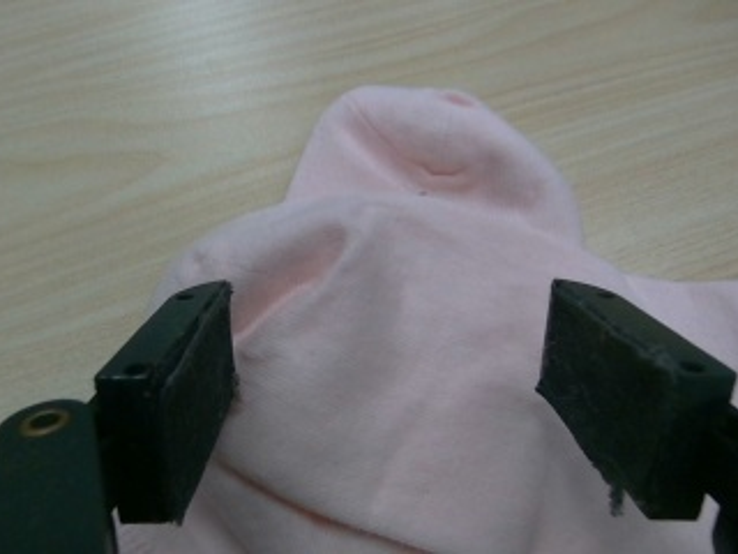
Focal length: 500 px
<question>Distance of point x=347, y=395 from the lens? Answer in mm. Roughly is fine.</question>
<answer>109 millimetres</answer>
<question>Please tell me the depth of point x=164, y=402 as seen from the camera. Answer in mm. Roughly is fine.</question>
<answer>65 millimetres</answer>
<question>Depth of the pink cloth @ x=416, y=347 from the viewer? Answer in mm. Roughly is fine.</question>
<answer>119 millimetres</answer>
<question>What's the depth of point x=552, y=488 in this frame? Answer in mm. Roughly is fine.</question>
<answer>106 millimetres</answer>
<question>Range to point x=596, y=448? Answer in mm. Roughly is fine.</question>
<answer>77 millimetres</answer>
<question>Farther one, point x=545, y=298 or point x=628, y=391?</question>
<answer>point x=545, y=298</answer>
